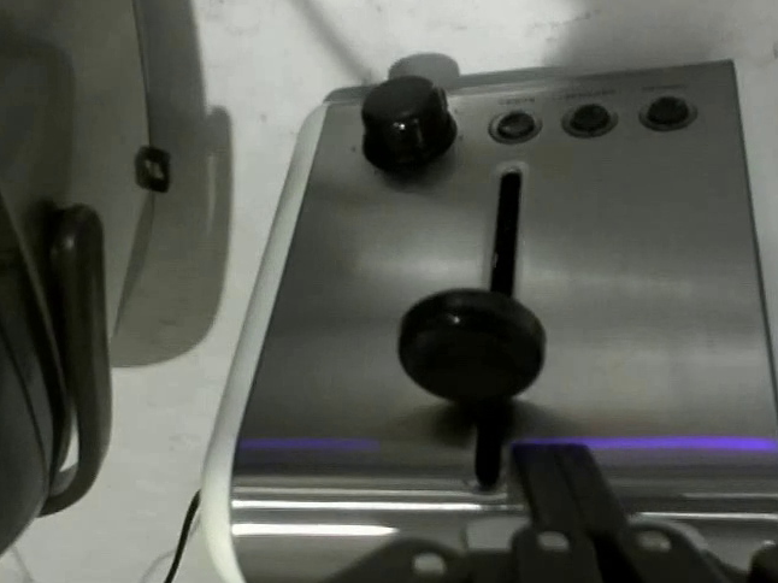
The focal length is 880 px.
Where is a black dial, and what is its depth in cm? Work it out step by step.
Position in the image: (406, 121)
Endpoints: (407, 76), (410, 174)
Size in the image = √((410 − 407)² + (174 − 76)²) = 98 px
True size ≈ 2.9 cm
Distance = focal length × true size / size in the image = 880 × 2.9 / 98 = 26.0 cm
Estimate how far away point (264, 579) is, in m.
0.224
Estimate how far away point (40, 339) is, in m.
0.235
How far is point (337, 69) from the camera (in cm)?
31.6
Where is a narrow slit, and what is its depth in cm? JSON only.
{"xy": [505, 231], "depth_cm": 25.1}
